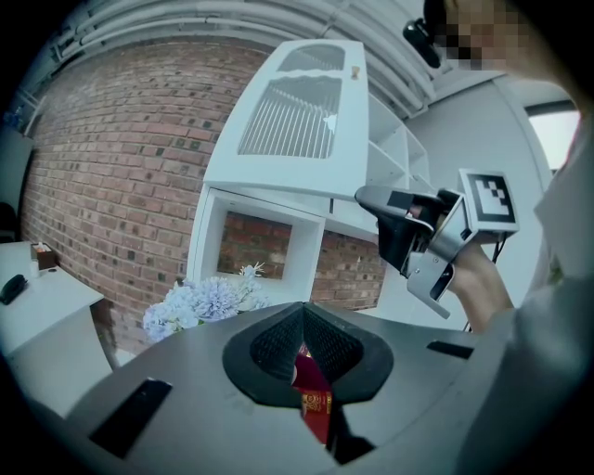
Q: Is the spot at pixel x=195, y=134 at a shallower depth than the spot at pixel x=224, y=297? Return a boolean.
A: false
Q: How much distance separates the camera from the spot at pixel x=383, y=299 (centimetres)?
A: about 78.5 centimeters
Q: The spot at pixel x=291, y=273 or the spot at pixel x=256, y=194, farther from camera?
A: the spot at pixel x=291, y=273
Q: In this picture, how far from the camera is the spot at pixel x=282, y=341 (centimetres)?
A: about 7.8 centimeters
Q: Estimate depth: the spot at pixel x=380, y=174. (in centimetres)
A: about 58.3 centimeters
Q: Tell me the distance between the spot at pixel x=383, y=299 and the spot at pixel x=380, y=174. (in centimetres)
A: about 74.9 centimeters
